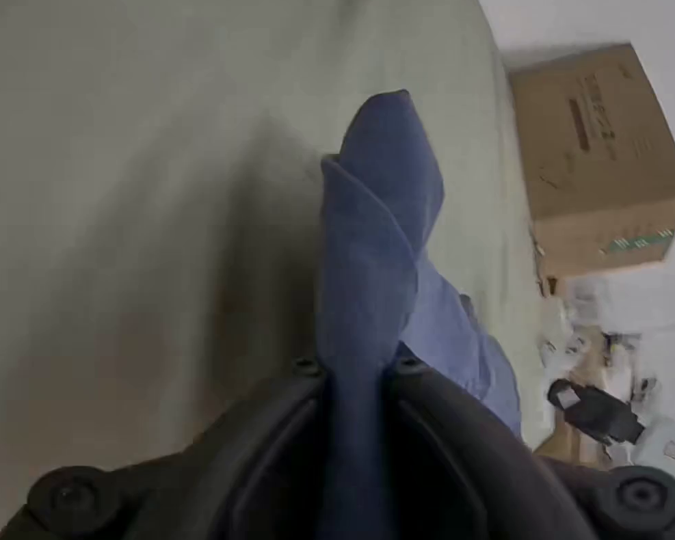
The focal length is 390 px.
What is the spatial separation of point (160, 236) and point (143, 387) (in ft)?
0.158

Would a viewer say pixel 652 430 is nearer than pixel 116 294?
No

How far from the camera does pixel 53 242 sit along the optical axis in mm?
88

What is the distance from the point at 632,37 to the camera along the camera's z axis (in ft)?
2.926

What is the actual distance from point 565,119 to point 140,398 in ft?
4.252

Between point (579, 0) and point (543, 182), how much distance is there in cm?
60.0

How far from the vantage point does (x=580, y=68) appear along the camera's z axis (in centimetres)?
102.3

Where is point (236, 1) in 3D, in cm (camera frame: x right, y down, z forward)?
(-4.8, -11.8, 14.2)

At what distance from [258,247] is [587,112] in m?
1.248

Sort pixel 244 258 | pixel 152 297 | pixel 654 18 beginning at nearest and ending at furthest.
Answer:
pixel 152 297 < pixel 244 258 < pixel 654 18

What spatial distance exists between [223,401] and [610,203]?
3.610ft

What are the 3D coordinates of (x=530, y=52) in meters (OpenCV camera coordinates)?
(0.671, -0.723, 1.076)

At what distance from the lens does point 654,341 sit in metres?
2.352

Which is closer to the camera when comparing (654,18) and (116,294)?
(116,294)

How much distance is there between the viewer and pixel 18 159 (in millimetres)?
78

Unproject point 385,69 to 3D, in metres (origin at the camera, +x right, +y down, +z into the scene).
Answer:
(0.037, -0.154, 0.270)

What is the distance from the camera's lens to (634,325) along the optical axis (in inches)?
89.11

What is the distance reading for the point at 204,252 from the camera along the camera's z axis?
0.132m

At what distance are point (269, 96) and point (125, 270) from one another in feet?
0.335

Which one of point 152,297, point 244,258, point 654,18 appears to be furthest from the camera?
point 654,18

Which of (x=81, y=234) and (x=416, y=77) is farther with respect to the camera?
(x=416, y=77)

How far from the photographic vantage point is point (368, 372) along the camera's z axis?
0.101 metres

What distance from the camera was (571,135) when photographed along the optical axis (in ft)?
3.271
